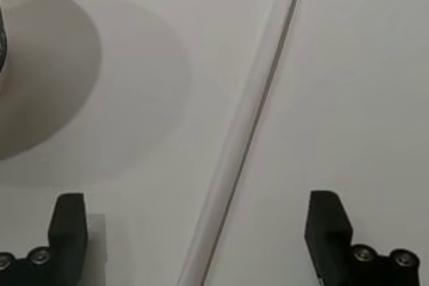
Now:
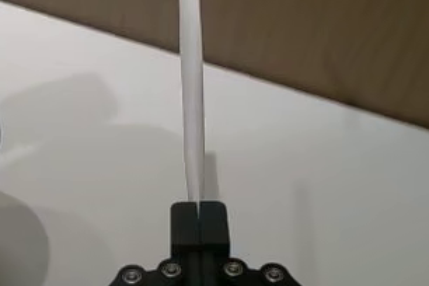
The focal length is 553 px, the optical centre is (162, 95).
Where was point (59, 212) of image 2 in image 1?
out of view
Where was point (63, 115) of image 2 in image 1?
out of view
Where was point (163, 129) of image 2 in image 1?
out of view
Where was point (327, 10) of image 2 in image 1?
out of view
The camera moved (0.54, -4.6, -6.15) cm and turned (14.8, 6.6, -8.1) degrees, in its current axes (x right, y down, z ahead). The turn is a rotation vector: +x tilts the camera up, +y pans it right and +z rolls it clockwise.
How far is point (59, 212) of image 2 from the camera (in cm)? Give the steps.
Match in image 1: out of view, so can't triangulate
Estimated depth ~ 28.3 cm
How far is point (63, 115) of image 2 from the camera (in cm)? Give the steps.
Match in image 1: out of view, so can't triangulate
Estimated depth ~ 33.6 cm
